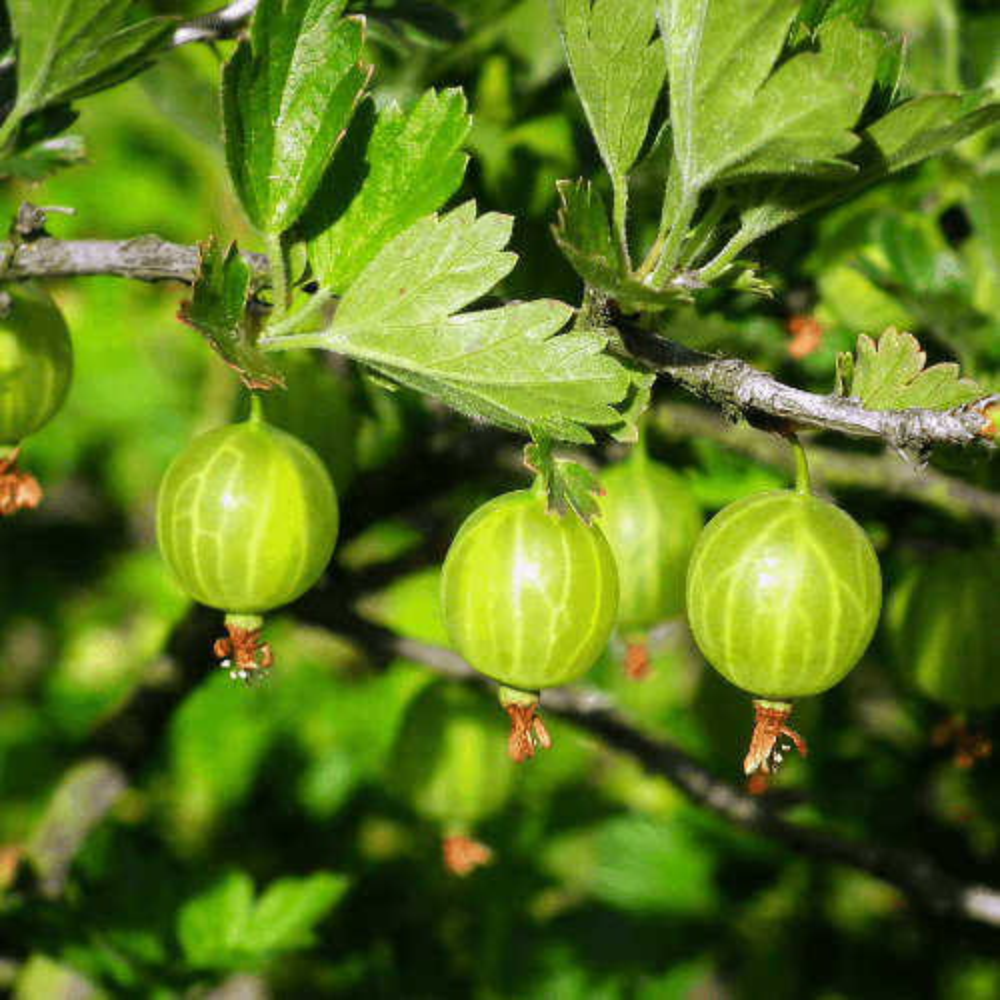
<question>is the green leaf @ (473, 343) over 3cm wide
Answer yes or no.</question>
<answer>no</answer>
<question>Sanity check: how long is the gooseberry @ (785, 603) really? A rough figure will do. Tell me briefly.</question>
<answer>3cm or so.</answer>
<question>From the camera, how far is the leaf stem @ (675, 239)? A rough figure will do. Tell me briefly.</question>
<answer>14cm or so.</answer>
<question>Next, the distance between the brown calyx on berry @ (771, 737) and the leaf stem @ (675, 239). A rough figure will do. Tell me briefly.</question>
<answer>roughly 5cm</answer>
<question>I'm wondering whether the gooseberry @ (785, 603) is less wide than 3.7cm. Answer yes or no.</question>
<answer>yes</answer>
